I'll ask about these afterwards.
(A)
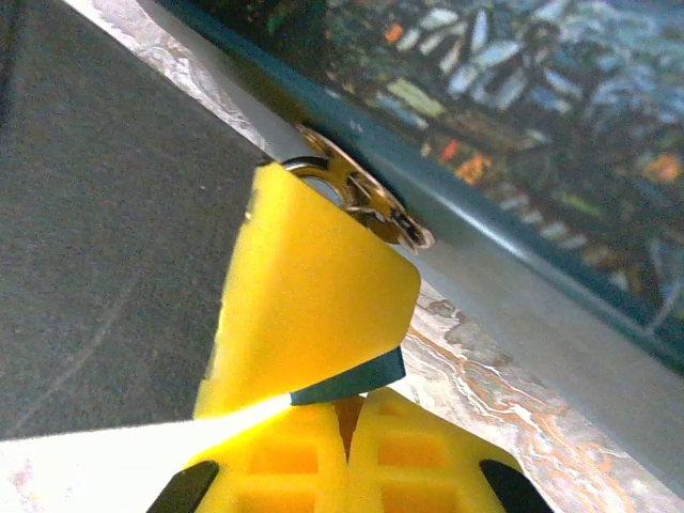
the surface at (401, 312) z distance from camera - 7.6 cm
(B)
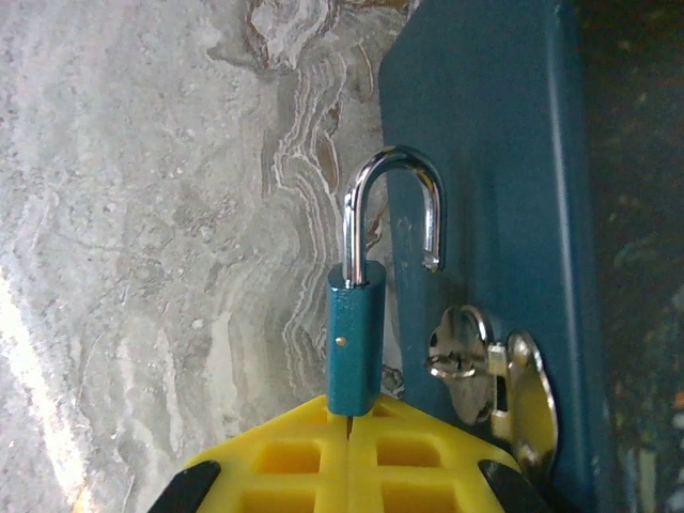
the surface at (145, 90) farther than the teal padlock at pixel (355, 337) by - 3.5 cm
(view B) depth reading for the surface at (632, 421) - 5.3 cm
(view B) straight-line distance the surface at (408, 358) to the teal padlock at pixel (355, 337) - 4.6 cm
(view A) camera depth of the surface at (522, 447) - 14.5 cm
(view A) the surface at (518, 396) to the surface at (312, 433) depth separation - 7.4 cm
